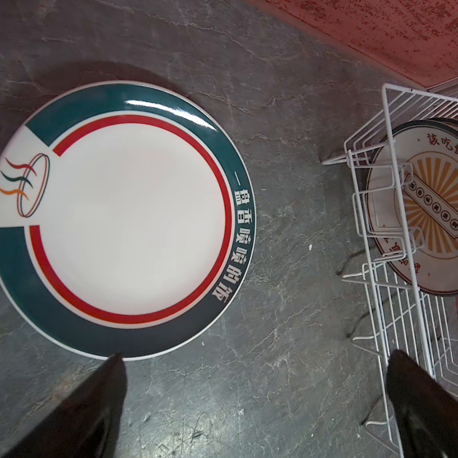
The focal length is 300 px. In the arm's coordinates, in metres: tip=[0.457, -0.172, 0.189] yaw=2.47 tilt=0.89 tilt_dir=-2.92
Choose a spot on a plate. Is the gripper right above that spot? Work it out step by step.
Plate: pixel (121, 212)
Spot straight below the gripper: (118, 307)
Gap right in the picture: about -0.002 m
Gap up in the picture: about 0.069 m
Picture right, in the arm's axes = (cos(yaw), sin(yaw)) = (cos(2.47), sin(2.47)) = (-0.783, 0.622)
Picture up, in the arm's axes = (-sin(yaw), cos(yaw)) = (-0.622, -0.783)
Move = gap right * picture right + gap up * picture up = -0.002 * (-0.783, 0.622) + 0.069 * (-0.622, -0.783) = (-0.041, -0.055) m
New position = tip + move = (0.457, -0.172) + (-0.041, -0.055) = (0.416, -0.227) m
Distance to move = sqrt((-0.041)^2 + (-0.055)^2) = 0.069 m
Lined up (within 0.02 m)? 0.069 >= 0.02, so no
